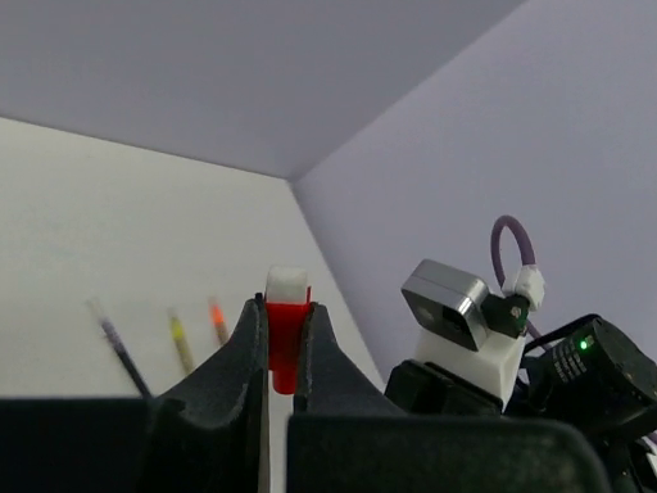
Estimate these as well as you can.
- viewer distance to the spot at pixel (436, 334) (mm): 291
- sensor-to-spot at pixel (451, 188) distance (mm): 898
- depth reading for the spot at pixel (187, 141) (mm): 764
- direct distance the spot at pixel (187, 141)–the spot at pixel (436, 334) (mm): 587
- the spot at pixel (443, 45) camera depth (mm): 853
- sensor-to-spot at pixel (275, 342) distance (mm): 108
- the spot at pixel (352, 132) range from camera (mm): 977
